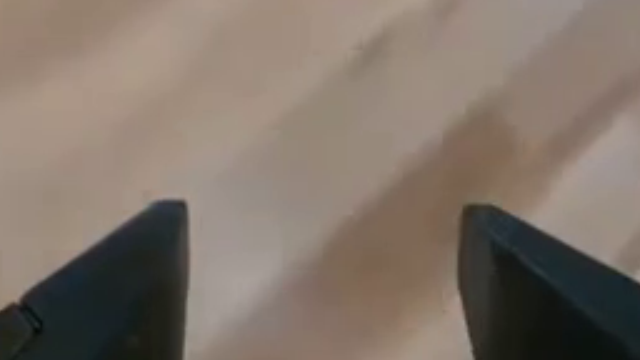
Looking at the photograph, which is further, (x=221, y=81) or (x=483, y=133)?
(x=483, y=133)

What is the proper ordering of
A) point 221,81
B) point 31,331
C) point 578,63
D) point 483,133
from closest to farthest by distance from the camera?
point 31,331 < point 221,81 < point 483,133 < point 578,63

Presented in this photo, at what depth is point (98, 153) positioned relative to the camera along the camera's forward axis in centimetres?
25.7

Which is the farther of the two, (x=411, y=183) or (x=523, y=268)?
(x=411, y=183)

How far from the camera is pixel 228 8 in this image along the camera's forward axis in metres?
0.288

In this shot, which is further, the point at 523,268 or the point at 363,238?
the point at 363,238

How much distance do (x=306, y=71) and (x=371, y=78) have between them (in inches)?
1.03

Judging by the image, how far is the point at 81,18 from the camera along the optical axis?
26.5 centimetres

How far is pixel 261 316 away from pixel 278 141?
0.197ft

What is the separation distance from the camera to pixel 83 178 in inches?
9.95

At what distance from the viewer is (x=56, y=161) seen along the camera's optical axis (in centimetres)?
25.1

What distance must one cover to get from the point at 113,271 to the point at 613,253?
0.279 metres

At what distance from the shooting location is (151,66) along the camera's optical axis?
10.67 inches

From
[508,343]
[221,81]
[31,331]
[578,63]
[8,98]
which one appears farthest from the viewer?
[578,63]

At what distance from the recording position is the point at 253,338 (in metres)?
0.262

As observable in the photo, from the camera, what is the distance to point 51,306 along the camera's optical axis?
7.3 cm

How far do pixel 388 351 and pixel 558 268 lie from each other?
0.198 m

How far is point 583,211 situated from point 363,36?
0.109 m

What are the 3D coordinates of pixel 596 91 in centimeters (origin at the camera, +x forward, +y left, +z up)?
(34.4, -11.3, 3.7)

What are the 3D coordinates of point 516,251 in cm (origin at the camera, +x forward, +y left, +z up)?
(9.0, -2.1, -0.7)

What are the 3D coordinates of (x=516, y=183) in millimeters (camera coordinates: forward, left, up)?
(317, -74, -1)

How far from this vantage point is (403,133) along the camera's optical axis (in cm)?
30.3

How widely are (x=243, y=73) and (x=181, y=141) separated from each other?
35 mm
